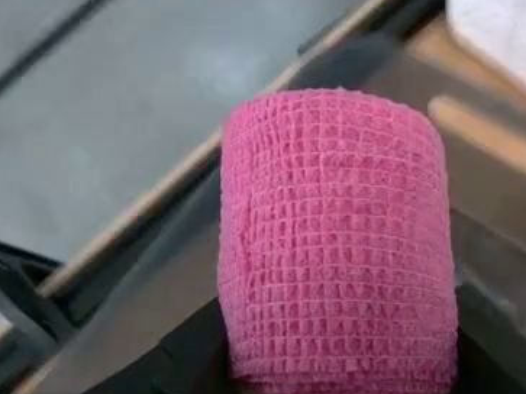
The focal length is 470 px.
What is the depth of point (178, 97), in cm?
129.7
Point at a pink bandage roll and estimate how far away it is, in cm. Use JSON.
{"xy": [339, 309], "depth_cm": 7.5}
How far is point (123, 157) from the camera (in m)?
1.265
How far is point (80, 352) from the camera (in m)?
0.227
